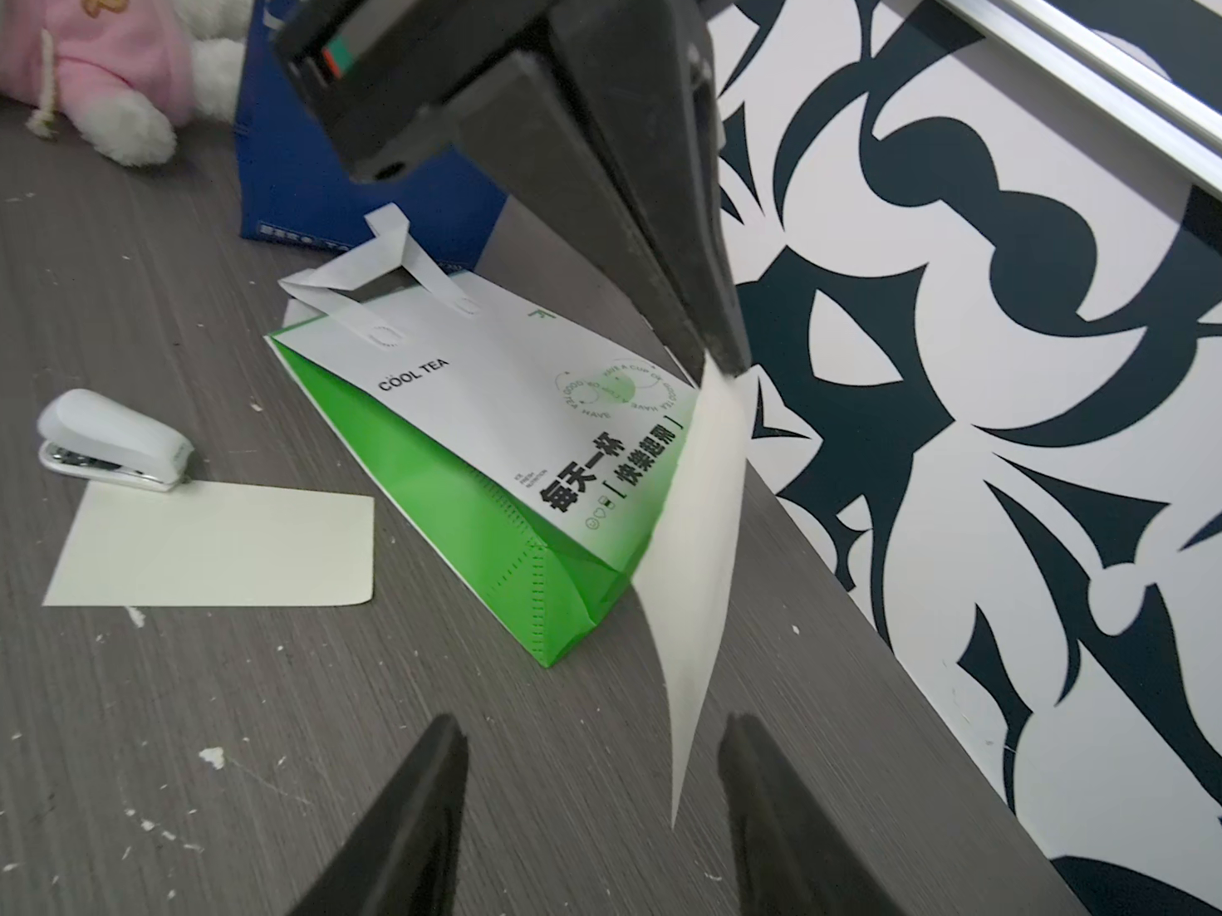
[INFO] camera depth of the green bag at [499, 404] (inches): 14.3
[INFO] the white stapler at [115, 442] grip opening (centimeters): 4.0
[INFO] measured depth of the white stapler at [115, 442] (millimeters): 274
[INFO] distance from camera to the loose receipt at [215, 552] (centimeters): 29.5
